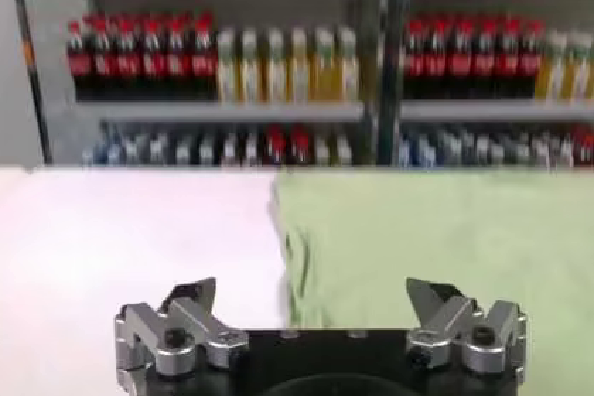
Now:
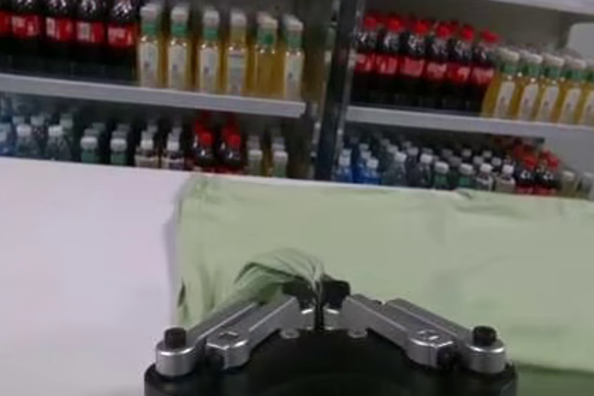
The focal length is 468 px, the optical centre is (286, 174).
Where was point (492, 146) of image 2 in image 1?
[551, 127]
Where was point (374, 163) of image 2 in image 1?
[431, 154]
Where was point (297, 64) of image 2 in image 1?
[354, 71]
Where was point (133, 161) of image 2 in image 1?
[219, 166]
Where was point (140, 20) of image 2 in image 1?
[217, 50]
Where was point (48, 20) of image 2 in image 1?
[145, 58]
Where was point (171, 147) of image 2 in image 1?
[250, 153]
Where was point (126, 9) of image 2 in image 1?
[206, 42]
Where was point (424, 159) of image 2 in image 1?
[481, 144]
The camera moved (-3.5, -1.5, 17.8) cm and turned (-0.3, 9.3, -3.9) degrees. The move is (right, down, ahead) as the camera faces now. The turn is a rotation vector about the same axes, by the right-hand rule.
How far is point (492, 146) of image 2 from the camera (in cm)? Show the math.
Same point in image 1: (551, 127)
Lens distortion: small
With the camera's turn undone = (551, 127) rotated by (0.3, -9.3, 3.9) degrees = (461, 142)
Parallax in x = 461 - 492 = -31 px
Pixels from centre = 461 - 286 = 175 px
Depth = (focal length * move right - pixels from centre * move ahead) / parallax = (468 * (-3.5) - 175 * 17.8) / (-31) = (-1638 - 3115) / (-31) = -4753 / (-31) = 153.3 cm
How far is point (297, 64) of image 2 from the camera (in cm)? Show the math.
Same point in image 1: (354, 71)
Lens distortion: small
With the camera's turn undone = (354, 71) rotated by (0.3, -9.3, 3.9) degrees = (284, 72)
Parallax in x = 284 - 297 = -13 px
Pixels from centre = 284 - 286 = -2 px
Depth = (focal length * move right - pixels from centre * move ahead) / parallax = (468 * (-3.5) - (-2) * 17.8) / (-13) = (-1638 - (-35.6)) / (-13) = -1602.4 / (-13) = 123.3 cm
